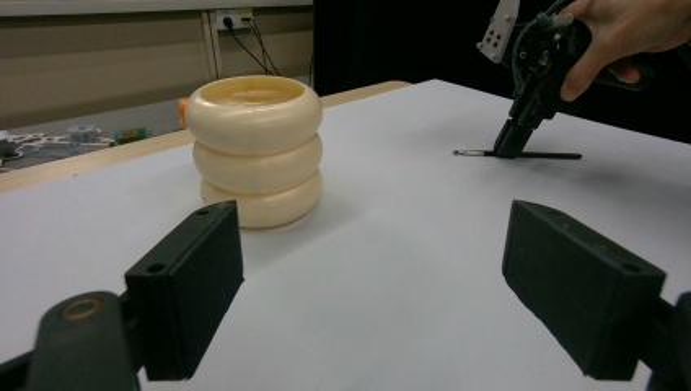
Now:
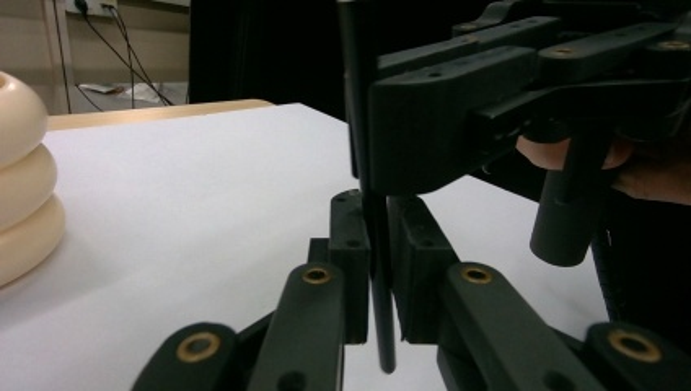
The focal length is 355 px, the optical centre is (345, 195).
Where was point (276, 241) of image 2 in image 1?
[458, 190]
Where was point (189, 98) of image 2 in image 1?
[315, 89]
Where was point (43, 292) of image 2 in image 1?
[323, 220]
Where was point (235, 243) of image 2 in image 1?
[428, 192]
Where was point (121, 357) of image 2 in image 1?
[386, 257]
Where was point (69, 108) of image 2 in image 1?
hidden
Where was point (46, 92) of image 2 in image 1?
hidden
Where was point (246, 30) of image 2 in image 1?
[364, 18]
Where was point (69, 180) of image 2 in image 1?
hidden
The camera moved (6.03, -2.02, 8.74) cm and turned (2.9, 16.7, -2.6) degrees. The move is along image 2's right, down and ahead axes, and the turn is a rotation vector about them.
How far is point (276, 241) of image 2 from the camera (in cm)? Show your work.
In image 1: (458, 190)
Lens distortion: small
Without the rotation = (458, 190) rotated by (-2.9, -16.7, 2.6) degrees = (351, 211)
Parallax in x = 351 - 276 = 75 px
Pixels from centre = 351 - 345 = 6 px
Depth = (focal length · move right - pixels from centre · move ahead) / parallax = (355 · 6.03 - 6 · 8.74) / 75 = (2140.65 - 52.44) / 75 = 2088.21 / 75 = 27.8 cm
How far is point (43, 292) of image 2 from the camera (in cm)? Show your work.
In image 1: (323, 220)
Lens distortion: small
Without the rotation = (323, 220) rotated by (-2.9, -16.7, 2.6) degrees = (212, 237)
Parallax in x = 212 - 43 = 169 px
Pixels from centre = 212 - 345 = -133 px
Depth = (focal length · move right - pixels from centre · move ahead) / parallax = (355 · 6.03 - (-133) · 8.74) / 169 = (2140.65 - (-1162.42)) / 169 = 3303.07 / 169 = 19.5 cm
